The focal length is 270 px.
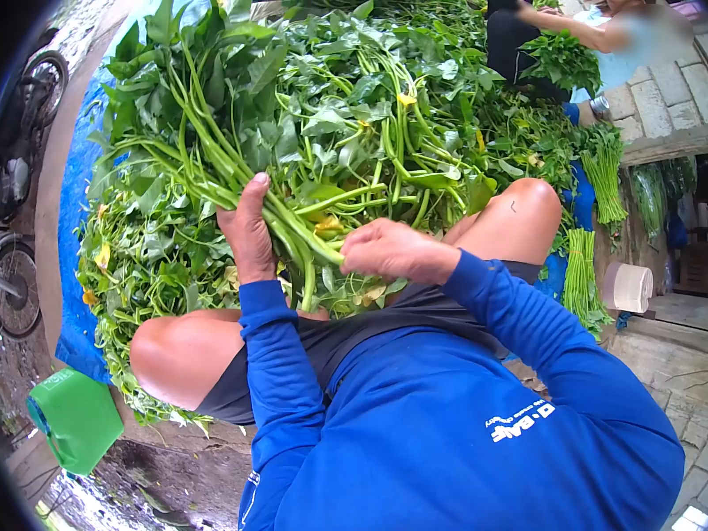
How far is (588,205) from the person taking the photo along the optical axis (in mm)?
864

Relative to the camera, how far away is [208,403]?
0.31 meters

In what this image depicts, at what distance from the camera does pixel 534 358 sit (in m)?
0.29

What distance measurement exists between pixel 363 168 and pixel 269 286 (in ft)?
1.07

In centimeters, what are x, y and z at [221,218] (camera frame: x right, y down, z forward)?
(-18.4, -6.5, 34.2)

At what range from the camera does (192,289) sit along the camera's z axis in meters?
0.54

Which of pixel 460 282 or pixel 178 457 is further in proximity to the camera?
pixel 178 457

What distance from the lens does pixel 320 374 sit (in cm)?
40.2

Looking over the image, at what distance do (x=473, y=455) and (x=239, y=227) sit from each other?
349 millimetres

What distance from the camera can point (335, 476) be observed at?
19.8 cm

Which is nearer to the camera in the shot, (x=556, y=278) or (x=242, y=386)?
(x=242, y=386)

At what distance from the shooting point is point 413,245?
31.9 centimetres

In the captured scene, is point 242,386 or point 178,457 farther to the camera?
point 178,457

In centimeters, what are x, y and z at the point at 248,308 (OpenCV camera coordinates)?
(-14.0, 5.5, 33.9)

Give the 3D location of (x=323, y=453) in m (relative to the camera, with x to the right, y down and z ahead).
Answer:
(-0.037, 0.197, 0.238)

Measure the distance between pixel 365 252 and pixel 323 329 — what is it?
18.7 centimetres

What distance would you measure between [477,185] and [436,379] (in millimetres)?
322

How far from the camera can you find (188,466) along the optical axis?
916 millimetres

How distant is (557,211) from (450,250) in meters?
0.26

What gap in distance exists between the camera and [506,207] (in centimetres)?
40.8

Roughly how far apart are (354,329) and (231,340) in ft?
0.65
